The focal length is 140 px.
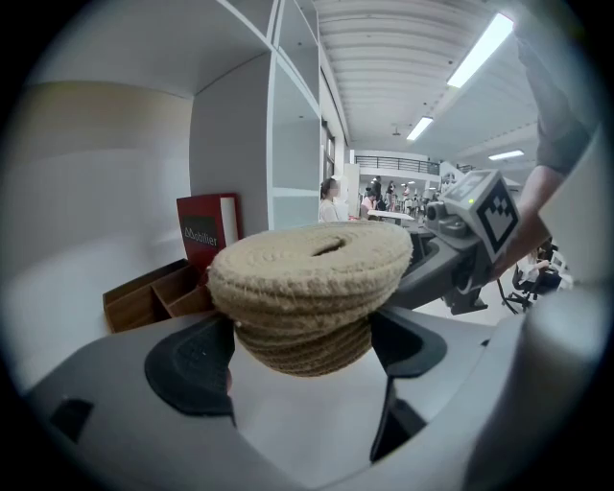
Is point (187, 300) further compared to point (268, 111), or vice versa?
point (187, 300)

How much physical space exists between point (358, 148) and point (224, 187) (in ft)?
15.845

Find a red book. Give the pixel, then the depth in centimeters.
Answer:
(206, 231), 21.6 centimeters

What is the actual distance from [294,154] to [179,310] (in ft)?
1.624

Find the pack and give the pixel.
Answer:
(307,279)

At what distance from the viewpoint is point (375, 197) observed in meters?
3.444

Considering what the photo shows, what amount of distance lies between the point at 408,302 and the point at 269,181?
0.215m

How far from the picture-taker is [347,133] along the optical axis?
11.385 feet

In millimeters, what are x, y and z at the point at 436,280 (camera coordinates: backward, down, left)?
(-85, 28, -97)

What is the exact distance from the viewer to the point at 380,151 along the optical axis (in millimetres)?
3588

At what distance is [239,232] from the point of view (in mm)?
235

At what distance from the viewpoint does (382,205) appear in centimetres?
344.6

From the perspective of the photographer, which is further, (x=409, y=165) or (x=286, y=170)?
(x=409, y=165)

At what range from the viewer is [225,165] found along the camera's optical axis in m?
0.210

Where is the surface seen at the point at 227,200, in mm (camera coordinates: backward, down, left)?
(-201, -64, 120)

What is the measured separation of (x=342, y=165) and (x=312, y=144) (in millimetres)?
3830

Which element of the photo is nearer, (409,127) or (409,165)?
(409,127)

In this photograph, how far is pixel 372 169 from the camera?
12.634 ft

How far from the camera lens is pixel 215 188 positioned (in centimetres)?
23.3
